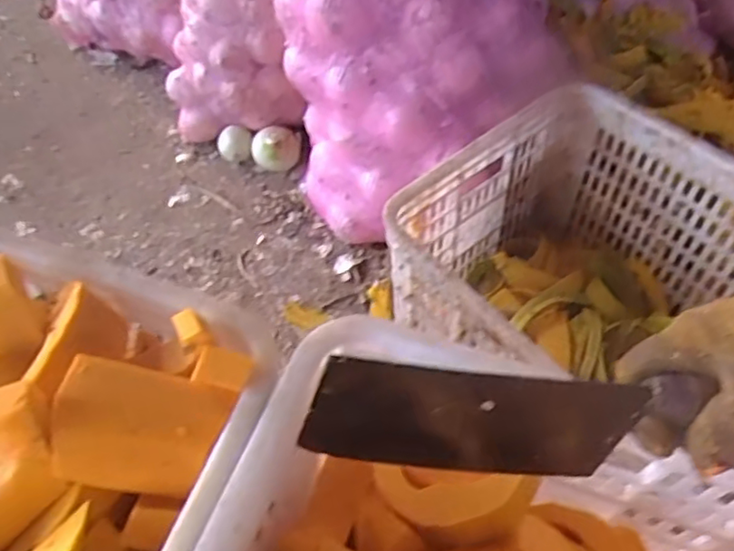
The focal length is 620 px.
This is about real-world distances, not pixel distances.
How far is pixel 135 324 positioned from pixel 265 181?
70.1 cm

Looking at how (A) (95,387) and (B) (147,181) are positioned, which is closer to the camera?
(A) (95,387)

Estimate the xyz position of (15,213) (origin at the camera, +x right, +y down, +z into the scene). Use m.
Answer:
(-0.598, -0.106, 1.064)

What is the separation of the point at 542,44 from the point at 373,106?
0.780 feet

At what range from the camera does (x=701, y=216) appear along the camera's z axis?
76.2 centimetres

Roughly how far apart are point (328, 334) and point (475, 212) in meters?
0.492

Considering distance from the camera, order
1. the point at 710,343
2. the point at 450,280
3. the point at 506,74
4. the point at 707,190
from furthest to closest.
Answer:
1. the point at 506,74
2. the point at 707,190
3. the point at 450,280
4. the point at 710,343

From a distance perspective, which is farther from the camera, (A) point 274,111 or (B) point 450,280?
(A) point 274,111

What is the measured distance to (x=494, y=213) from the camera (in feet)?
2.819

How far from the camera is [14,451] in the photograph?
322 millimetres

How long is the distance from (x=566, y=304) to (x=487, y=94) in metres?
0.303

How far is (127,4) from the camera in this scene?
1179 millimetres

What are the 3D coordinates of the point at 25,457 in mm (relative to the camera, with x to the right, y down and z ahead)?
(-176, 94, 323)

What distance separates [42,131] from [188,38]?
1.209 ft

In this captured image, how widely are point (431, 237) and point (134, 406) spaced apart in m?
0.517

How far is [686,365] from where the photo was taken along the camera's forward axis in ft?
1.003

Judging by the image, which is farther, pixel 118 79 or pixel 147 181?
pixel 118 79

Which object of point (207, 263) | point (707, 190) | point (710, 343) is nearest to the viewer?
point (710, 343)

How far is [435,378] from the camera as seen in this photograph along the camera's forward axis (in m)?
0.282

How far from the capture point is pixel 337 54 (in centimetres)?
82.4

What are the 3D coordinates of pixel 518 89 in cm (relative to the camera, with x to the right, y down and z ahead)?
(20.1, -24.7, 82.9)

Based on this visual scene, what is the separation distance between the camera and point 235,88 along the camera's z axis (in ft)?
3.433

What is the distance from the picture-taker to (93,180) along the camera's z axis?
1118 millimetres
